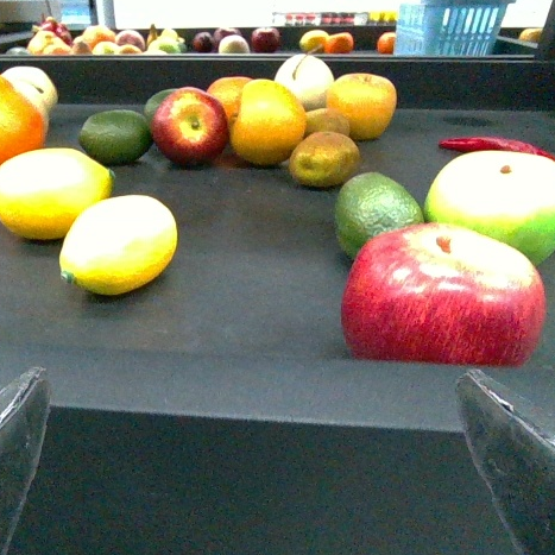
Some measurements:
The avocado appears at a camera distance of thirty-one centimetres.
Measured sideways from the fingers, the position of the avocado is ten centimetres right.
The gripper's remaining advance to be level with the black shelf deck is seventeen centimetres.
The side offset from the fingertips to the green apple at x=502, y=202 works out to sixteen centimetres right.
The fingertips would come level with the big red apple at x=445, y=294 after a forward move of eight centimetres.
